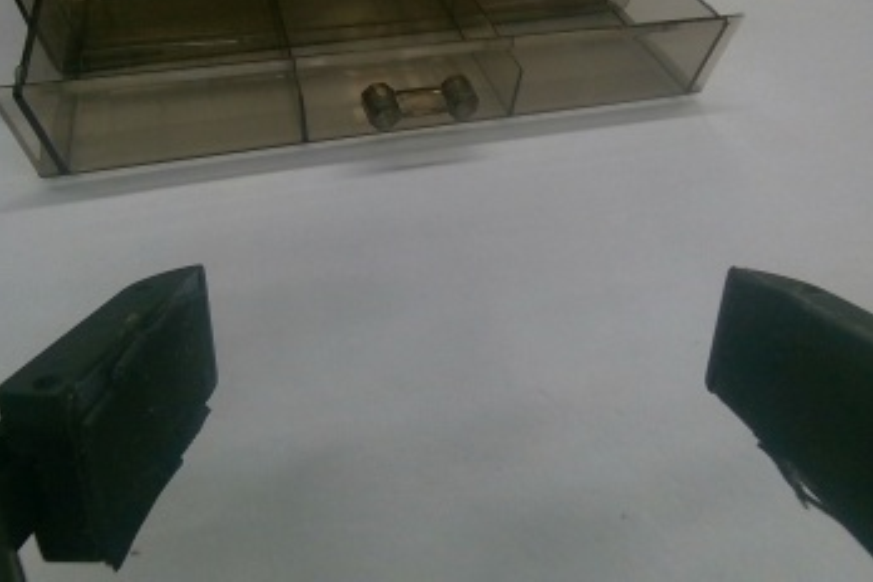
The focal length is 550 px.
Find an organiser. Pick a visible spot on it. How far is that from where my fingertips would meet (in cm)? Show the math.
Where the fingertips would meet: pixel (450, 317), depth ≈ 11.4 cm
Organiser: pixel (216, 86), depth ≈ 15.4 cm
Forward = object depth - fingertip depth = 15.4 - 11.4 = 4.0 cm
Right of the fingertips ≈ -6.3 cm
Down from the fingertips ≈ -6.3 cm
Straight-line distance = √(forward² + right² + down²) = √(4.0² + (-6.3)² + (-6.3)²) = 9.8 cm
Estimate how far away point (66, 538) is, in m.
0.060
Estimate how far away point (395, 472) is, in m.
0.121
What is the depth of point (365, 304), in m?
0.147
